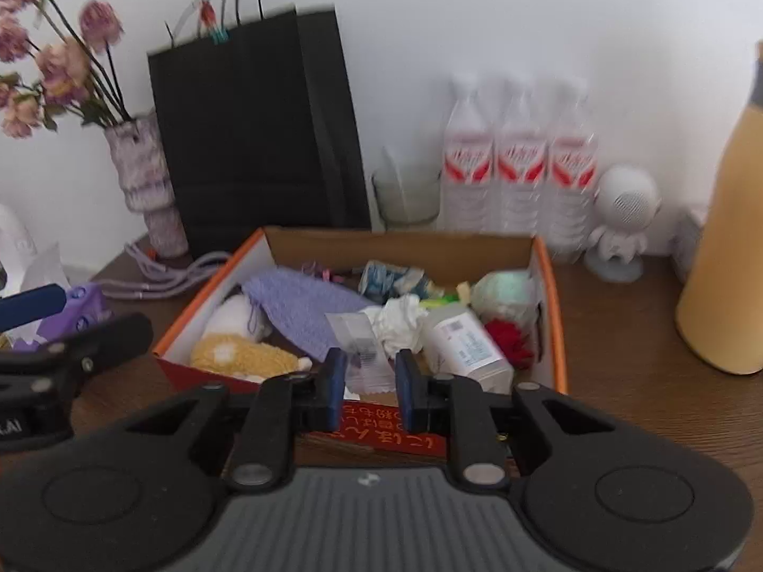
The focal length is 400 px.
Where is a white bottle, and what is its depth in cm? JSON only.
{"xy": [467, 150], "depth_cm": 41.9}
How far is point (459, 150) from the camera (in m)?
0.42
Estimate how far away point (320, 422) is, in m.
0.09
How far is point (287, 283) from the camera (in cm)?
40.1
